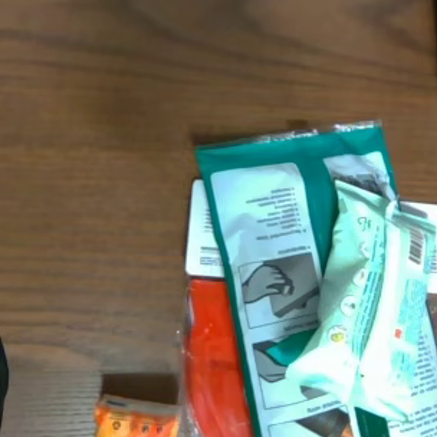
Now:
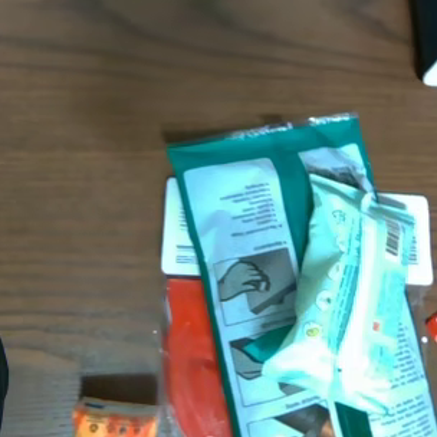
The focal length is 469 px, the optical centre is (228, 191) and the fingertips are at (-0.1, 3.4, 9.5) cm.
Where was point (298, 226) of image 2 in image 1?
[322, 231]
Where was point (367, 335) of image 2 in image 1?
[389, 342]
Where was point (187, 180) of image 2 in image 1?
[214, 182]
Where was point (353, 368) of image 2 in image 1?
[375, 374]
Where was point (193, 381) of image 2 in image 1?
[214, 383]
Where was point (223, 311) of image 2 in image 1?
[247, 313]
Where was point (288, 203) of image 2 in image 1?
[312, 208]
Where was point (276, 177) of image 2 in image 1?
[301, 182]
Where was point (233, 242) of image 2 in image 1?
[258, 245]
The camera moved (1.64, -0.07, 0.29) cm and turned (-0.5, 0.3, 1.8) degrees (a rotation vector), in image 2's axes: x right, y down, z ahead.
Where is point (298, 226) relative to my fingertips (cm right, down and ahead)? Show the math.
In image 1: (322, 231)
Lens distortion: small
Without the rotation = (322, 231) rotated by (0.5, -0.3, -1.8) degrees = (321, 224)
Parallax in x = 321 - 298 = 23 px
Pixels from centre = 321 - 228 = 93 px
Depth = (focal length × move right - pixels from centre × move ahead) / parallax = (469 × 1.64 - 93 × 0.29) / 23 = (769.16 - 26.97) / 23 = 742.19 / 23 = 32.3 cm
Right of the camera = (x - centre x) × depth / focal length = (298 - 228) × 32.3 / 469 = 4.8 cm
Down from the camera = (y - centre y) × depth / focal length = (226 - 191) × 32.3 / 469 = 2.4 cm
Offset = (right, down, depth) - fingertips = (4.8, 2.4, 32.3) - (-0.1, 3.4, 9.5) = (4.9, -1.0, 22.8) cm
If I closed now, would that point be between the fingertips? no
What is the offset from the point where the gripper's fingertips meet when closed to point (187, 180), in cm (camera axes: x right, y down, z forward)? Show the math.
In image 1: (214, 182)
Lens distortion: small
Without the rotation = (214, 182) rotated by (0.5, -0.3, -1.8) degrees = (211, 178)
Parallax in x = 211 - 187 = 24 px
Pixels from centre = 211 - 228 = -17 px
Depth = (focal length × move right - pixels from centre × move ahead) / parallax = (469 × 1.64 - (-17) × 0.29) / 24 = (769.16 - (-4.93)) / 24 = 774.09 / 24 = 32.3 cm
Right of the camera = (x - centre x) × depth / focal length = (187 - 228) × 32.3 / 469 = -2.8 cm
Down from the camera = (y - centre y) × depth / focal length = (180 - 191) × 32.3 / 469 = -0.8 cm
Offset = (right, down, depth) - fingertips = (-2.8, -0.8, 32.3) - (-0.1, 3.4, 9.5) = (-2.7, -4.2, 22.8) cm
If I closed now, would that point be between the fingertips? no
